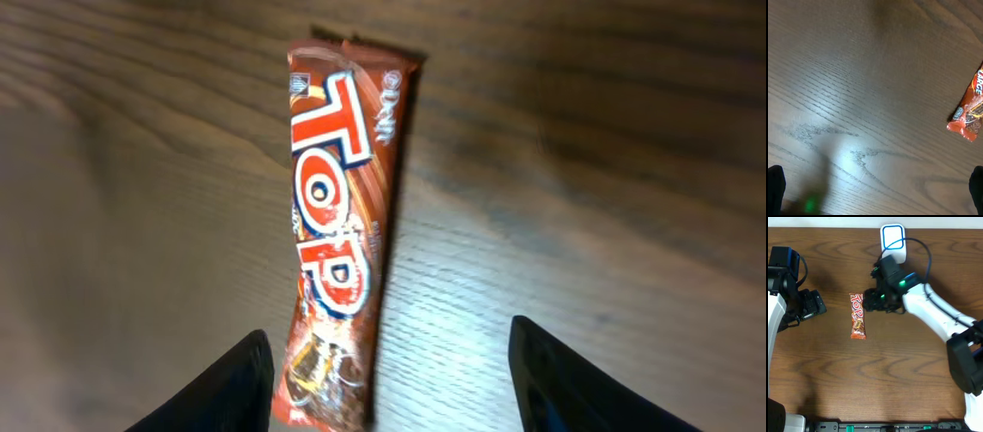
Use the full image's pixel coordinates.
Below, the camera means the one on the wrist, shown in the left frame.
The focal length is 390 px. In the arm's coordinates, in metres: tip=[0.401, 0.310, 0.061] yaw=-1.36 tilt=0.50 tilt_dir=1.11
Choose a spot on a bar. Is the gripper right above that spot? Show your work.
Bar: pixel (331, 240)
Spot straight below the gripper: (444, 285)
Offset right in the picture ≈ -0.038 m
Offset up in the picture ≈ 0.018 m
Picture right, in the arm's axes = (cos(yaw), sin(yaw)) = (cos(-1.36), sin(-1.36)) = (0.209, -0.978)
Picture up, in the arm's axes = (-sin(yaw), cos(yaw)) = (0.978, 0.209)
Move = offset right × picture right + offset up × picture up = -0.038 × (0.209, -0.978) + 0.018 × (0.978, 0.209) = (0.010, 0.041) m
Target = tip + move = (0.401, 0.310) + (0.010, 0.041) = (0.411, 0.351) m
Length of the move = √(0.010² + 0.041²) = 0.042 m
Lined up (within 0.02 m)? 0.042 ≥ 0.02, so no
